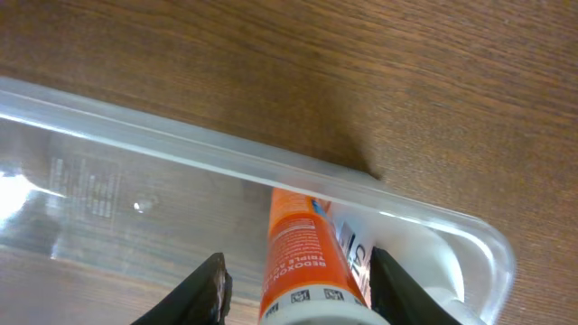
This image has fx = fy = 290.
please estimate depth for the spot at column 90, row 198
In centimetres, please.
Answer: 19.2 centimetres
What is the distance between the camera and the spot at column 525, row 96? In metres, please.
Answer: 0.185 metres
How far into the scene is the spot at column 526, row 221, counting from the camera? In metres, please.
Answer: 0.203 metres
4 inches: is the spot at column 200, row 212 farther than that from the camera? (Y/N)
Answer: Y
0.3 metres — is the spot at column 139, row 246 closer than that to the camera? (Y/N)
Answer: Y
